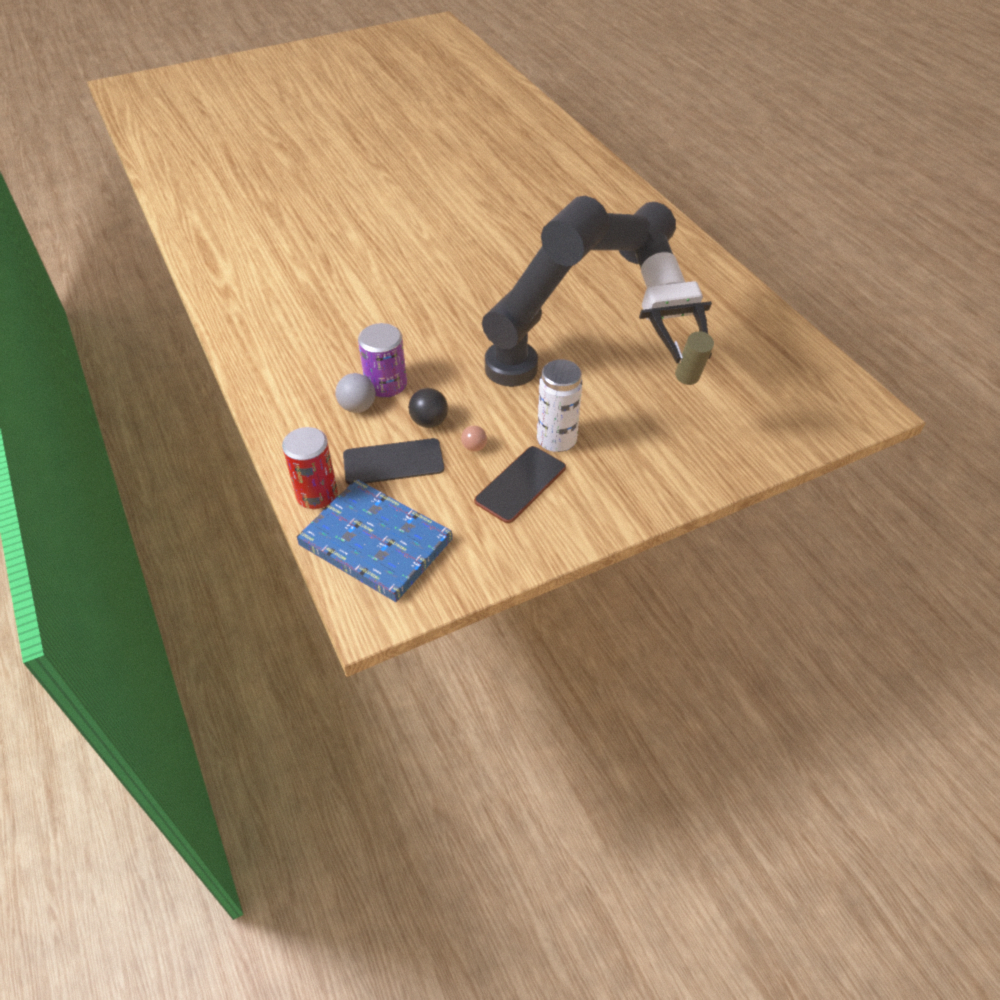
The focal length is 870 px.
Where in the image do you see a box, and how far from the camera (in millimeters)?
(375,539), 1292 millimeters

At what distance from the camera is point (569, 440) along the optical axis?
1419mm

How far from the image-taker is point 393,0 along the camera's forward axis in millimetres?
4317

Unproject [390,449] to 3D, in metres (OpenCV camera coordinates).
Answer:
(-0.179, -0.083, 1.431)

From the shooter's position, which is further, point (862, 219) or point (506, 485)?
point (862, 219)

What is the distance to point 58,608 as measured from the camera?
103.4cm

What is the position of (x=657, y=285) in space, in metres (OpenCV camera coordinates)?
(0.246, -0.334, 1.364)

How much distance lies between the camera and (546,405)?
4.478ft

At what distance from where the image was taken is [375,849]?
1665mm

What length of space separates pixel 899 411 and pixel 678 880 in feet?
3.085

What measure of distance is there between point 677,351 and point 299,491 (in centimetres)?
60.9

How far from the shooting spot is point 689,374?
1.325m

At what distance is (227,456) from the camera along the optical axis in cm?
232.5

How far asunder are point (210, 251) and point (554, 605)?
1.069 meters

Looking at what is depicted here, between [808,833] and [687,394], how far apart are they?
2.902ft

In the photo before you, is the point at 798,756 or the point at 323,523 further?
the point at 798,756

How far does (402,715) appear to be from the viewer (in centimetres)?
184.4

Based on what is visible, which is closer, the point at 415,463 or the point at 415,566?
the point at 415,566

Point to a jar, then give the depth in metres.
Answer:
(559,405), 1.353 metres
